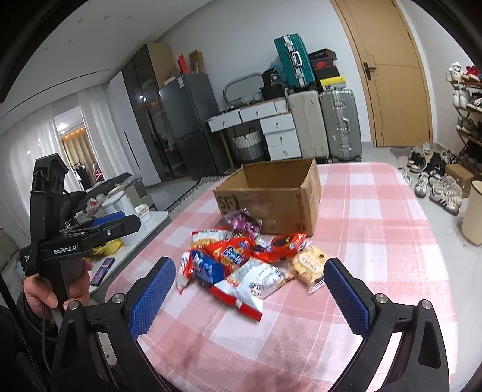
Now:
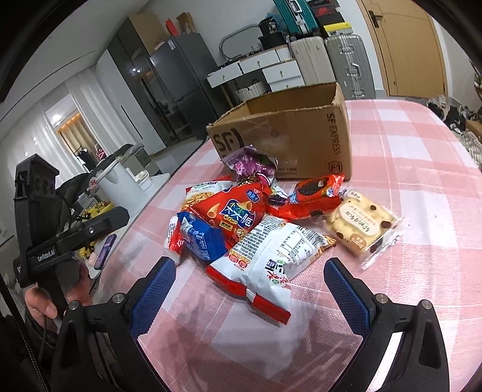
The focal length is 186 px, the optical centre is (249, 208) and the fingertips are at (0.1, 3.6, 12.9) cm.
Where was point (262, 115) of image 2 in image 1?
[254, 189]
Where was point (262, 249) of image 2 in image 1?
[247, 276]
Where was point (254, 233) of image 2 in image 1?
[243, 267]
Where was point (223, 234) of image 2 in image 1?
[223, 267]
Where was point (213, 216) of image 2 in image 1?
[217, 256]
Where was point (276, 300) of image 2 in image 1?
[255, 306]
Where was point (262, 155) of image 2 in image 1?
[251, 217]
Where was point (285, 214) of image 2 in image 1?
[263, 258]
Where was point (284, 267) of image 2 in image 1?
[260, 286]
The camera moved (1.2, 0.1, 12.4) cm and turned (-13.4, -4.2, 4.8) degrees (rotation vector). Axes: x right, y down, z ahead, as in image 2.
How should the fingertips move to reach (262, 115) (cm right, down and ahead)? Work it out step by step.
In image 1: (254, 189)
Lens distortion: too large to triangulate
Depth by eye ≈ 22.7 cm
Right of the camera ≈ 1.7 cm
Down from the camera ≈ -12.6 cm
Offset = (right, down, depth) - fingertips = (1.7, -12.6, 22.7) - (0.1, 3.6, 12.9) = (1.6, -16.2, 9.8) cm
Between the fingers? no
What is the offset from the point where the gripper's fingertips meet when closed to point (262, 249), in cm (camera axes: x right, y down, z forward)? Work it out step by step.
In image 1: (247, 276)
Lens distortion: too large to triangulate
Depth by eye ≈ 16.0 cm
Right of the camera = (x - centre x) × depth / focal length = (262 - 249) × 16.0 / 186 = 1.1 cm
Down from the camera = (y - centre y) × depth / focal length = (249 - 208) × 16.0 / 186 = 3.5 cm
Offset = (right, down, depth) - fingertips = (1.1, 3.5, 16.0) - (0.1, 3.6, 12.9) = (1.0, -0.1, 3.1) cm
Between the fingers? no
